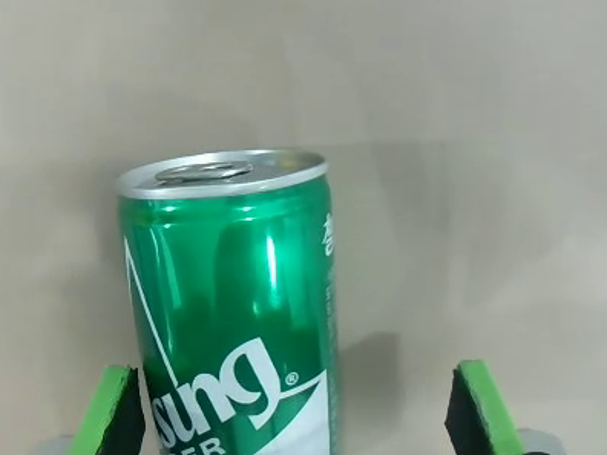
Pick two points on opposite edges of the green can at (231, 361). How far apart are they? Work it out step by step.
Actual size ≈ 4.7 cm
Edges: (143, 370), (336, 352)
Size in pixels = √((336 - 143)² + (370 - 352)²) = 194 px
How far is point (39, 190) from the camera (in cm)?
16.2
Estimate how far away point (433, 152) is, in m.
0.153
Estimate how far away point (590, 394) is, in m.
0.171
